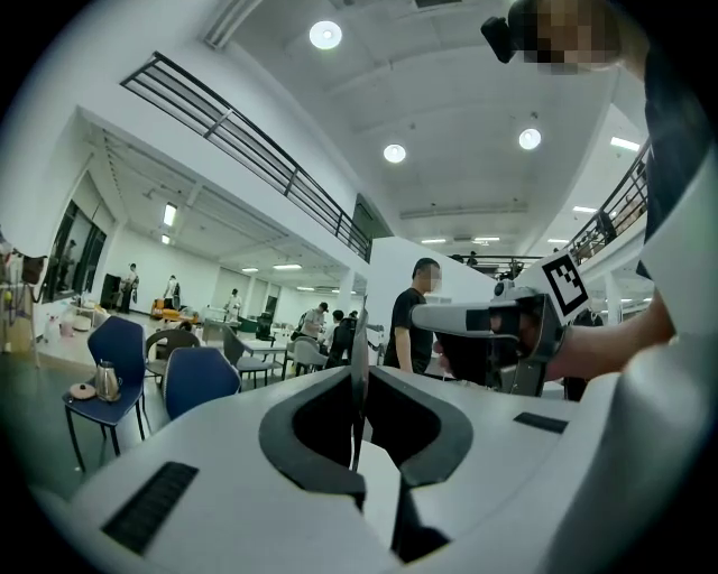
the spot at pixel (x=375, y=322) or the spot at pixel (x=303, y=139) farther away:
spot at pixel (x=375, y=322)
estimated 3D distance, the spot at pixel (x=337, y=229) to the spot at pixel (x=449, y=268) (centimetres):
289
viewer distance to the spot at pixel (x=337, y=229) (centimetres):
394
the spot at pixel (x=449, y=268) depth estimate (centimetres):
385
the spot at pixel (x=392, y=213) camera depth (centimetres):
659
